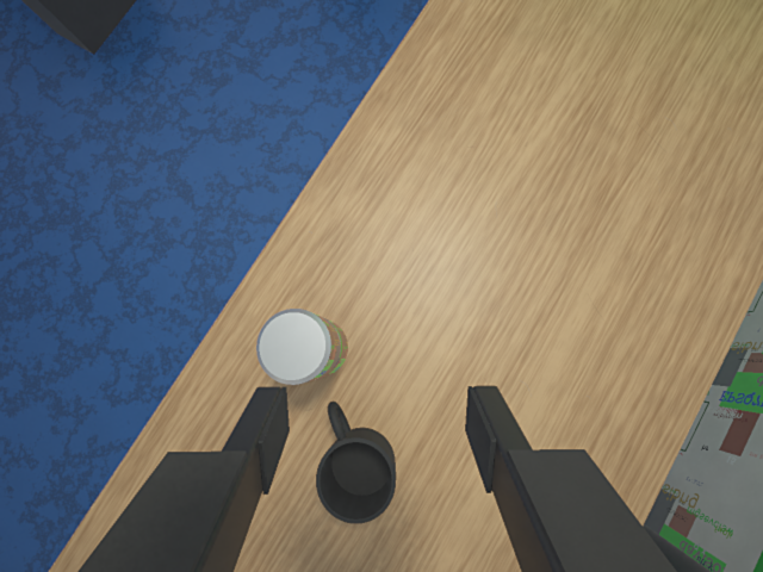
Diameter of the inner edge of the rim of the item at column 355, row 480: 7 centimetres
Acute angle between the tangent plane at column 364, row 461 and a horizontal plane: 0°
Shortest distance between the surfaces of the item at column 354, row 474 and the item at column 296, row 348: 3 centimetres
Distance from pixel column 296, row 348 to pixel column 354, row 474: 18 centimetres
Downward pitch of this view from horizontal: 80°
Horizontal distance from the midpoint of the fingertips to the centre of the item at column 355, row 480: 11 centimetres
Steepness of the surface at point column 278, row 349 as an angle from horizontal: 0°
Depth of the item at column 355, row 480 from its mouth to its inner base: 6 centimetres
